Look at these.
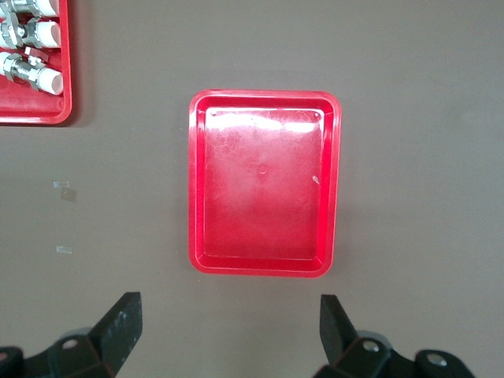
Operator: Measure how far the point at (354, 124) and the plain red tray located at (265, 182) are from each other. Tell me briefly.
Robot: Around 0.193 meters.
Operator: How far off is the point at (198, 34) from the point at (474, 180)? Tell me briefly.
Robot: Roughly 0.573 meters in a straight line.
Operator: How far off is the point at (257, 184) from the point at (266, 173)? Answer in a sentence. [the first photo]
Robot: It comes to 0.027 meters.
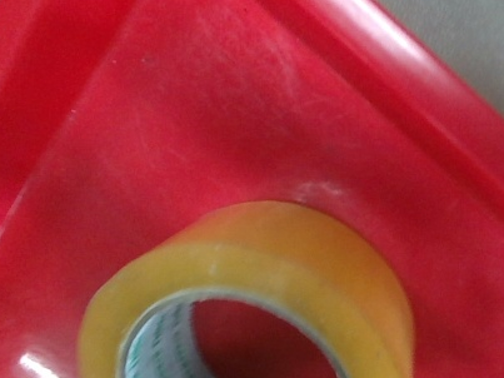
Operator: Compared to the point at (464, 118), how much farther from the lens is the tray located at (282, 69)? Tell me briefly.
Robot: 0.049 meters.
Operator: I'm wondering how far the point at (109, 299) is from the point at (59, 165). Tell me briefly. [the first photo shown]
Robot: ~0.286 meters
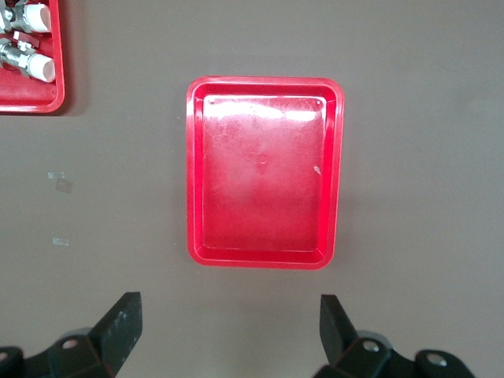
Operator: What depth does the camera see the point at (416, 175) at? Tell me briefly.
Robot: Looks like 0.546 meters.
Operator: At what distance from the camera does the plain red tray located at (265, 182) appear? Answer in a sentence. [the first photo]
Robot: The camera is 0.572 meters from the plain red tray located at (265, 182).
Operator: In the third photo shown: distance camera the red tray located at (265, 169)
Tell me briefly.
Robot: Around 0.556 meters.
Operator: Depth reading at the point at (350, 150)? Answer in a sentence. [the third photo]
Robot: I'd say 0.544 meters.
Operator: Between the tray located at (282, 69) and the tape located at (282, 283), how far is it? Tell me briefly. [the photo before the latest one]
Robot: About 0.079 meters.
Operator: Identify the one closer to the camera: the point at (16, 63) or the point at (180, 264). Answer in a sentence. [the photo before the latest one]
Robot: I'd say the point at (180, 264).
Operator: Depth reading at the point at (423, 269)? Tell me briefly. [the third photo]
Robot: Around 0.572 meters.
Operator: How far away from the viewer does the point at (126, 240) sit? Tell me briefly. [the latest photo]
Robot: 0.590 meters or so.
